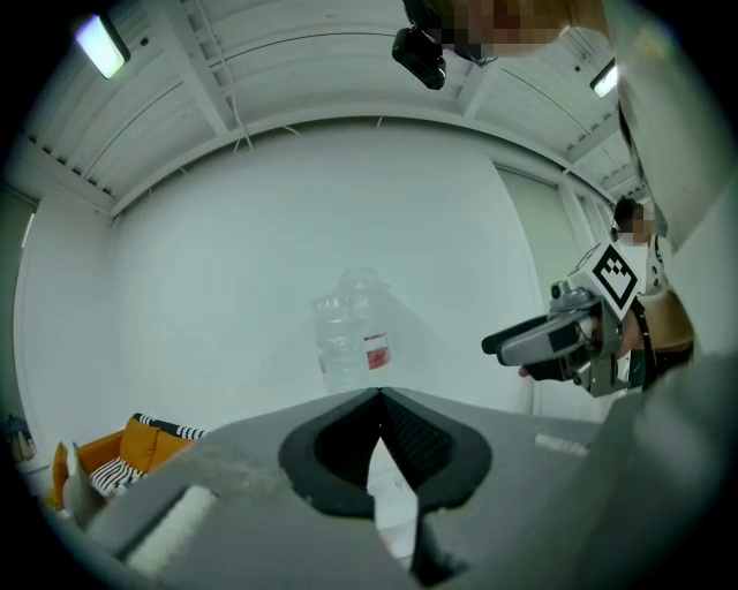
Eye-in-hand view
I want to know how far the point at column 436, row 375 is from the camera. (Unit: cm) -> 84.4 cm
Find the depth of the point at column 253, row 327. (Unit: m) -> 0.800 m
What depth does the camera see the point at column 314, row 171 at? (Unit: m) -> 0.935 m
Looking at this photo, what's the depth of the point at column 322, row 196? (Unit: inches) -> 36.0 in
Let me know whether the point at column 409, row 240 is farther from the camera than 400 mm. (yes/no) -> yes
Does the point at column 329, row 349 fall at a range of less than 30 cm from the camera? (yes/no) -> no
